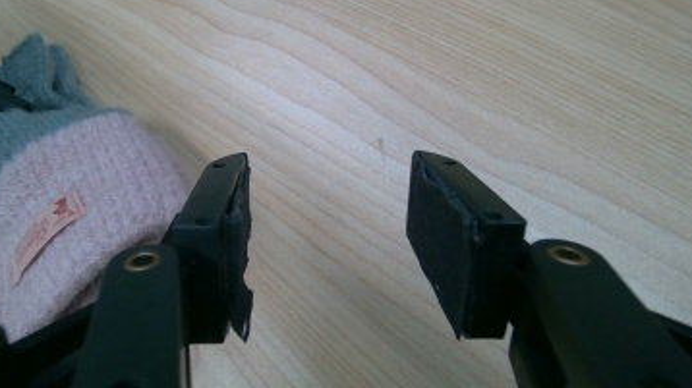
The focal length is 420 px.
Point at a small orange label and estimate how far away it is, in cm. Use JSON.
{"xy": [66, 209], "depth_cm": 12.6}
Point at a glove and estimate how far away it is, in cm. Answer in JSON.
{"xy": [68, 151], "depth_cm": 13.6}
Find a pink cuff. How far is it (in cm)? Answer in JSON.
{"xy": [103, 161], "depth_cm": 13.4}
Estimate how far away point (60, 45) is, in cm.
20.7
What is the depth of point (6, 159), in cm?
14.4
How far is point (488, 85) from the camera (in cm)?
17.0
